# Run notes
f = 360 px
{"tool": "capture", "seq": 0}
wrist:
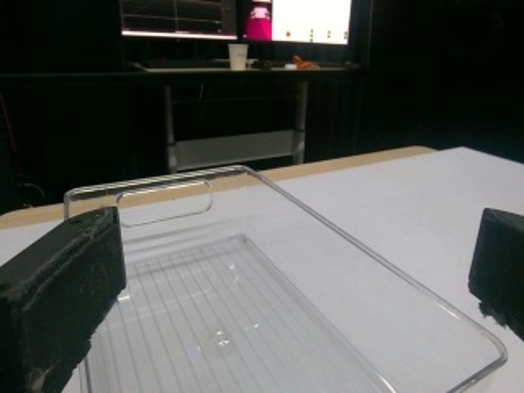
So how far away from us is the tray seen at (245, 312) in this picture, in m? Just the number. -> 0.273
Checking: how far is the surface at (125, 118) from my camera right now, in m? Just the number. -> 1.371
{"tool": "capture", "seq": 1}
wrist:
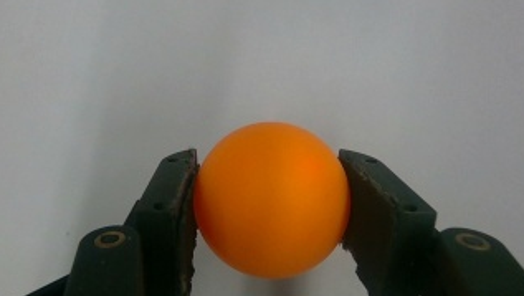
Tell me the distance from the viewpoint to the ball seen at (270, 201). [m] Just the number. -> 0.072
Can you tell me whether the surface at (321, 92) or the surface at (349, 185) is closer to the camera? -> surface at (349, 185)
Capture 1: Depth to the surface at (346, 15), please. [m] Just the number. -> 0.165
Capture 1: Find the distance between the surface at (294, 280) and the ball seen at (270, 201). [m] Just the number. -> 0.083
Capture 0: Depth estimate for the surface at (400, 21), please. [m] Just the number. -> 1.147
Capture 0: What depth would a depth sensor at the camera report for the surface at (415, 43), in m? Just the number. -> 1.095
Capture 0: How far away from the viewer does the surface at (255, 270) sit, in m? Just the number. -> 0.322
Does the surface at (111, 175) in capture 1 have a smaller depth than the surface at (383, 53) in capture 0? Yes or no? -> yes
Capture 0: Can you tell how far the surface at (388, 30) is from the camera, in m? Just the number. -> 1.199
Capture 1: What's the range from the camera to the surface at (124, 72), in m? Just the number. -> 0.167
